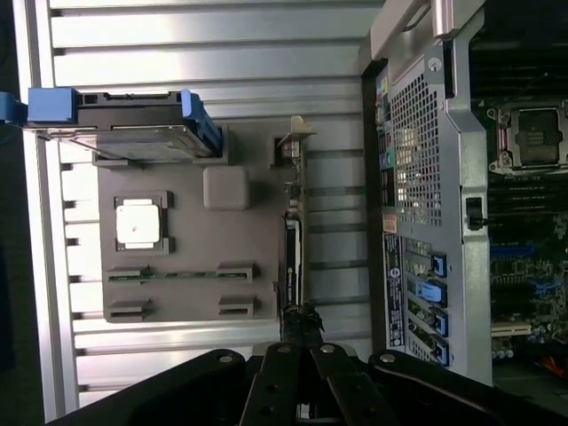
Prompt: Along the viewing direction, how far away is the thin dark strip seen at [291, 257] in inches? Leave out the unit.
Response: 11.6

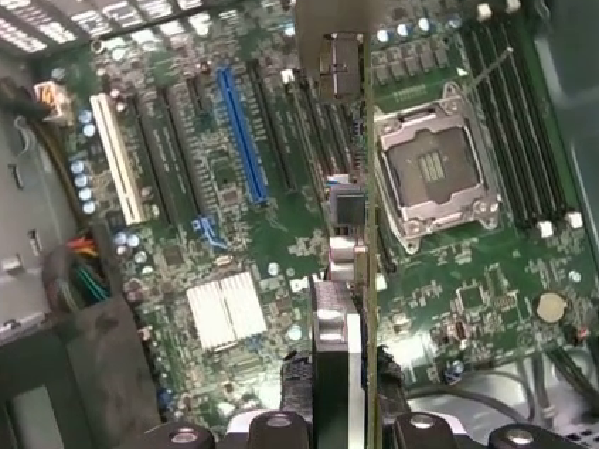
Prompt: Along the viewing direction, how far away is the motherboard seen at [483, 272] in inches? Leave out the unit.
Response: 14.8

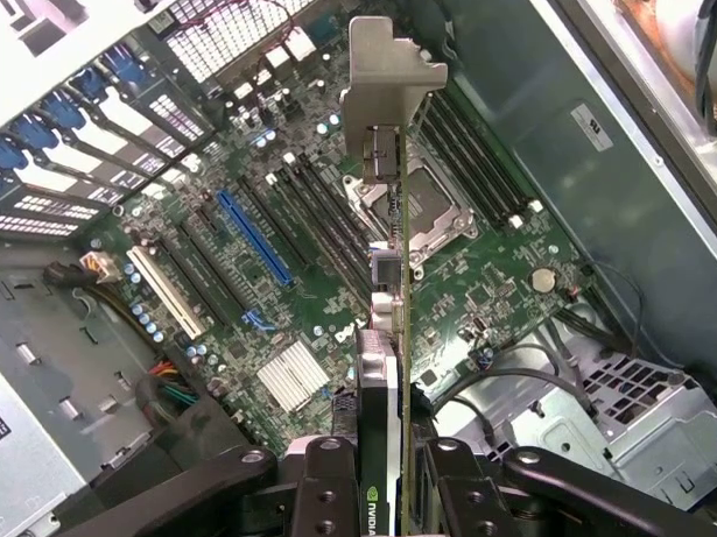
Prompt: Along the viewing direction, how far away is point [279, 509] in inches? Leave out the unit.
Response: 3.9

